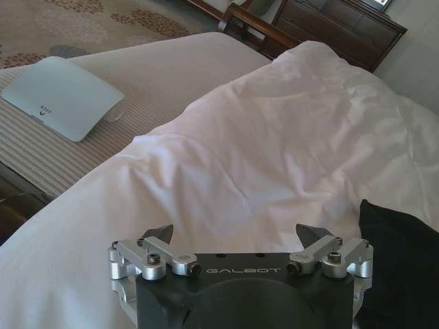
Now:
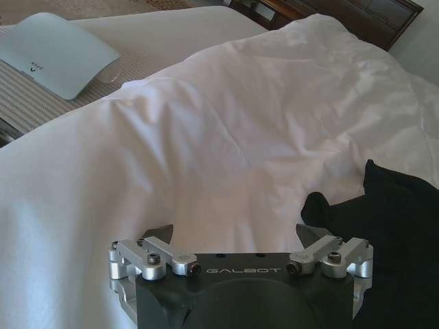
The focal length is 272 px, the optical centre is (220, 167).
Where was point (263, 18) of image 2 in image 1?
[254, 37]
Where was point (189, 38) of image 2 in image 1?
[187, 68]
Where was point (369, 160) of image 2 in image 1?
[363, 200]
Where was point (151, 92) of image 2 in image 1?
[164, 153]
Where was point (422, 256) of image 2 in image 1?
[417, 301]
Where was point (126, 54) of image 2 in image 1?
[128, 89]
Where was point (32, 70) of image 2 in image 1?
[42, 113]
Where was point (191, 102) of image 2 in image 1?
[200, 160]
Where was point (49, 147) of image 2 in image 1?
[80, 226]
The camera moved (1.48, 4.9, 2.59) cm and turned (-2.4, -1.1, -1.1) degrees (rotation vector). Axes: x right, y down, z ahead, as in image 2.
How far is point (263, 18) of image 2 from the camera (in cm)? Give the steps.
Same point in image 1: (254, 37)
Lens distortion: small
Without the rotation = (254, 37) rotated by (2.4, 1.1, 1.1) degrees = (263, 23)
Parallax in y = 23 - 18 = 5 px, too small to triangulate
Depth by eye ≈ 312.6 cm
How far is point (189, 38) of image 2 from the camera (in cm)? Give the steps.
Same point in image 1: (187, 68)
Lens distortion: small
Without the rotation = (187, 68) rotated by (2.4, 1.1, 1.1) degrees = (194, 55)
Parallax in y = 55 - 38 = 17 px
Pixels from centre = 55 - 167 = -112 px
Depth = (focal length × move down - pixels from centre × move ahead) / parallax = (272 × 4.9 - (-112) × 2.59) / 17 = (1332.8 - (-290.08)) / 17 = 1622.88 / 17 = 95.5 cm
